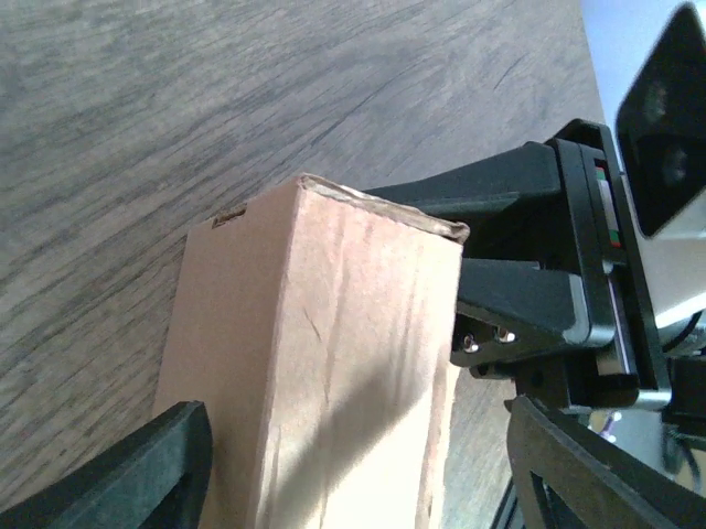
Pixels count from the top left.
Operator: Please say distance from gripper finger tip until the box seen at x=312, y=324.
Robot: 2.6 centimeters
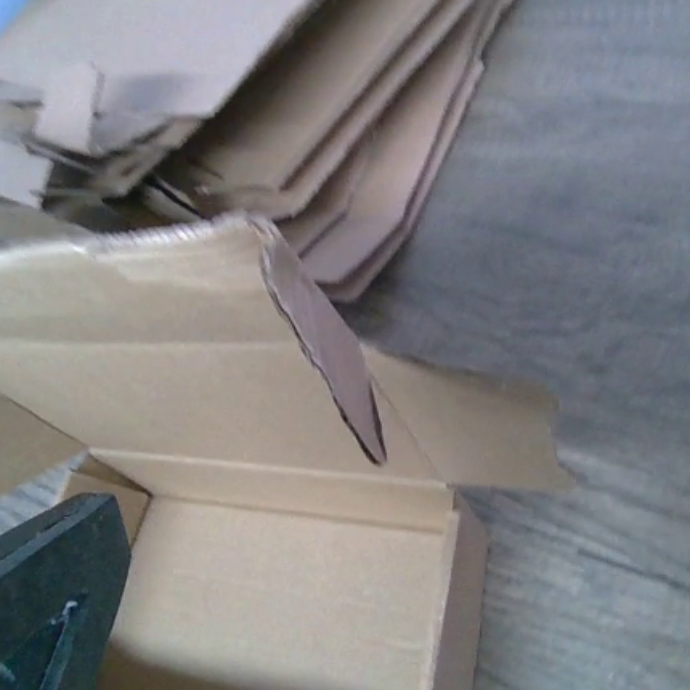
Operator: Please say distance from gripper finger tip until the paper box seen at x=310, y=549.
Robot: 20.0 centimeters
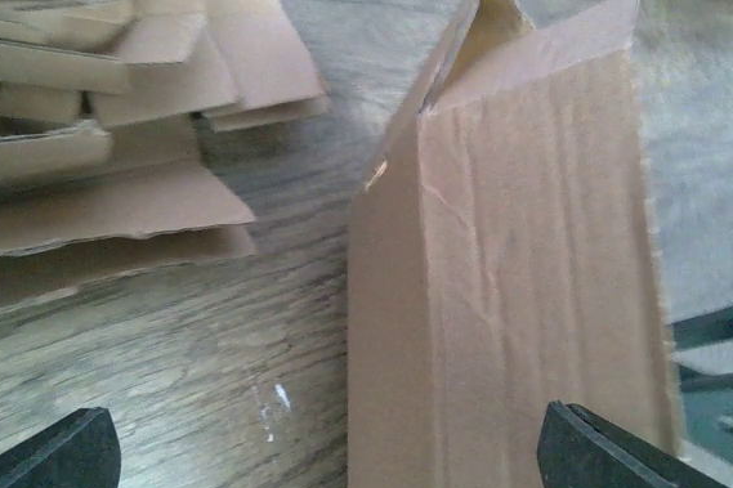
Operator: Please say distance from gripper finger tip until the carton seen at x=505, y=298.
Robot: 6.3 centimeters
